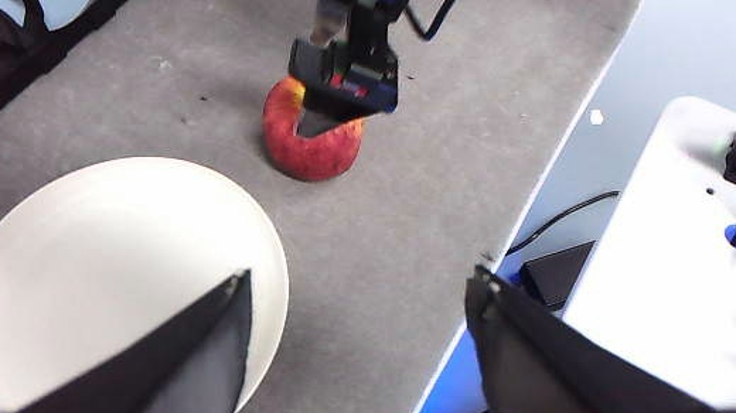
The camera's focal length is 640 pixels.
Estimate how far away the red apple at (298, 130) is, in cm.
44.7
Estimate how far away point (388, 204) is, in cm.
46.4
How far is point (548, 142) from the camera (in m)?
0.496
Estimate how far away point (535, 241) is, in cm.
127.9
